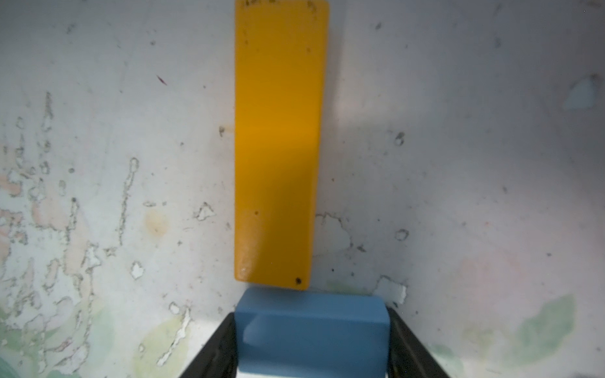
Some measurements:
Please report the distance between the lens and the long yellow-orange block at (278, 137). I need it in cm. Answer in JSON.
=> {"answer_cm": 7.2}
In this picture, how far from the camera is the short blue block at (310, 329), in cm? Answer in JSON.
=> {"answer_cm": 7.9}
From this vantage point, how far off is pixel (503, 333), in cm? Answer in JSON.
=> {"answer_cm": 9.0}
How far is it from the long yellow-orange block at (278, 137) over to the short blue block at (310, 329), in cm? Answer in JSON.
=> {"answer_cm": 6.5}
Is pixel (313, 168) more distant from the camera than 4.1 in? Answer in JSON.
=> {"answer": false}
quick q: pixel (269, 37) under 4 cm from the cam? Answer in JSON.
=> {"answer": false}
